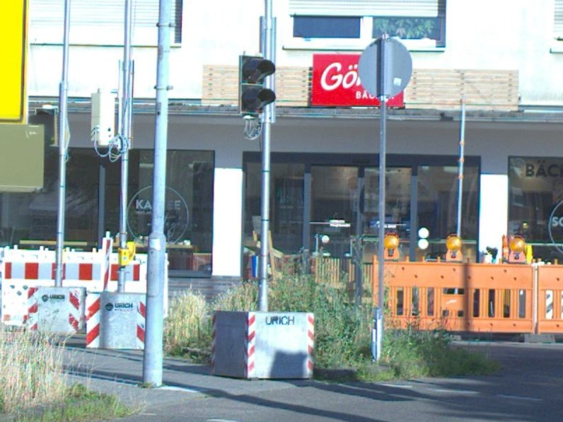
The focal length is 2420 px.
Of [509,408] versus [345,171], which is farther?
[345,171]

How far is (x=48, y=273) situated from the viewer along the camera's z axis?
35.2 m

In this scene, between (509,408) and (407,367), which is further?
(407,367)

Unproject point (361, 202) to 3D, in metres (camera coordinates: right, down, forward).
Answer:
(1.41, -0.15, 43.33)

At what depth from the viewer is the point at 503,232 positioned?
38491mm

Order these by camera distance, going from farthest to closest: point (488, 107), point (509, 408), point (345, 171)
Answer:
point (345, 171), point (488, 107), point (509, 408)

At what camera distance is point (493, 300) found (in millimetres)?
32271

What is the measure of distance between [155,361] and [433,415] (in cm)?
618

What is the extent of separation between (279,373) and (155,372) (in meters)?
1.73

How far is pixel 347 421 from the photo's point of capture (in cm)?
1901

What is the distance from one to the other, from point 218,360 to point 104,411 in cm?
677

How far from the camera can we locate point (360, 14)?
3888 centimetres

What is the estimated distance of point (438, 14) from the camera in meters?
38.8

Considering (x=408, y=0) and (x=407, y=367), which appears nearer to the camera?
(x=407, y=367)

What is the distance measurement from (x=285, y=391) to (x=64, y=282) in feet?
45.9

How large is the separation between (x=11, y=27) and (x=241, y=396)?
414cm

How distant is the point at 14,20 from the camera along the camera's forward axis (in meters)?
18.7

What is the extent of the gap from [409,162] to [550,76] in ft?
8.48

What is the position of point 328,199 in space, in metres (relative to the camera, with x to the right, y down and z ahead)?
(0.75, -0.18, 38.83)

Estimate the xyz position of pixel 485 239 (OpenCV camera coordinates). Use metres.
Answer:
(3.23, 0.44, 38.60)

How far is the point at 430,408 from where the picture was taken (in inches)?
806

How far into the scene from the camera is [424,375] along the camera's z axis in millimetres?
23351

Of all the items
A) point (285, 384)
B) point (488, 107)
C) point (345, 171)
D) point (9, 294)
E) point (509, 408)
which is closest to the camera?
point (509, 408)
